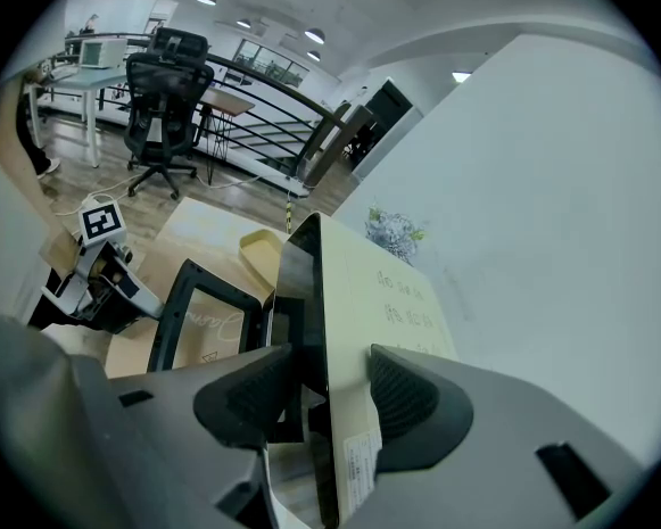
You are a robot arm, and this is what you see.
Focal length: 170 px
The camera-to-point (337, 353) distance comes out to 0.092 metres.
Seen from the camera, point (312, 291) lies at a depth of 0.126 metres.
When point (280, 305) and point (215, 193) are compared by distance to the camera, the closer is point (280, 305).
